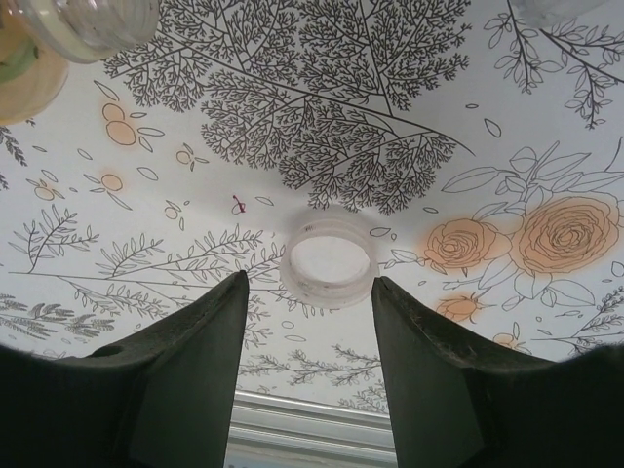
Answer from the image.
### For this image, is the camera closer to the counter at 292,117 or not, when compared with the spot at 323,254? (yes/no)
yes

### camera to the whitish cap at 329,255 distance pls
Tell me briefly.
It's roughly 17.0 cm from the lens.

### Do you think the spot at 0,234 or the spot at 242,82 is closer to the camera? Tell me briefly.
The nearer one is the spot at 242,82.

### Would the spot at 563,114 be more than 29 cm from the camera in this shot? (yes/no)
no

### How far is the spot at 139,398 from where the picture was taken? Tell me briefly.
Roughly 5.8 cm from the viewpoint.

### I need the actual distance from the whitish cap at 329,255 to the spot at 323,254, not the on-screen one. Tell me briefly.
My estimate is 0.3 cm.

### please estimate depth for the spot at 5,176
Tell me briefly.
16.2 cm from the camera.

### If I'm looking through this camera, how far away is the spot at 549,255? Tell me briefly.
Depth: 15.9 cm.

